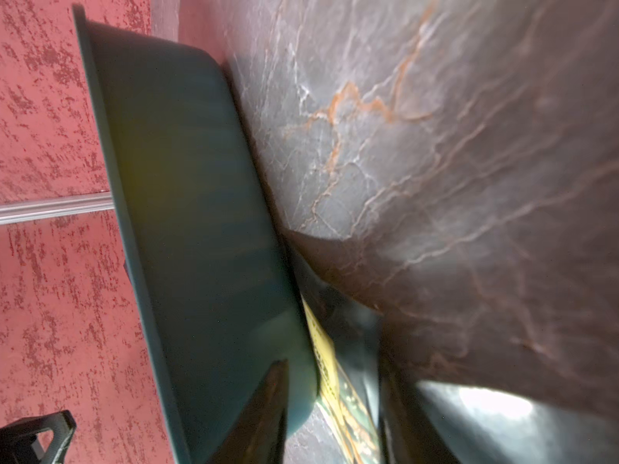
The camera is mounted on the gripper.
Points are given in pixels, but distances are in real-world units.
The distance separating the point at 143,222 and the point at 438,134 is roughly 9.7 cm.
The point at 438,134 is at a depth of 6.1 cm.
The distance from the camera to the point at 143,222 is 9.4 cm.
Of the point at 443,142 and the point at 132,174, the more remote from the camera is the point at 132,174.
From the look of it, the point at 45,205 is 68.2 cm from the camera.
Of the point at 229,275 and the point at 123,420, the more remote from the camera is the point at 123,420.
The segment joining the point at 443,142 and the point at 45,205 has a length of 91.7 cm.
